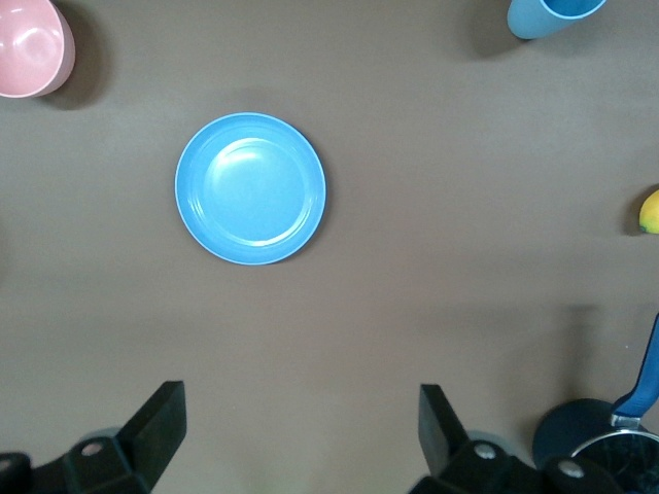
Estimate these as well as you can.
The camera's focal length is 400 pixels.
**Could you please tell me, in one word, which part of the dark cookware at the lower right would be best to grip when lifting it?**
Handle

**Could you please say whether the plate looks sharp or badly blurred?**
The plate looks reasonably sharp.

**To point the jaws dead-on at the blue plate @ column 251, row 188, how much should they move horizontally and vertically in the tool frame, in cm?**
9.5 cm left and 9.7 cm up

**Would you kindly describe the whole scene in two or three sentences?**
A blue plate lies on a plain greyish-beige surface, with a pink bowl at the upper left and a blue cup at the top right. A yellow object is partly visible at the right edge, and dark cookware with a blue handle sits at the lower right. Two black gripper fingers reach in from the bottom of the photo.

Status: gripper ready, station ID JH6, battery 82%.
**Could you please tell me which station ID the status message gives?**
Station ID JH6

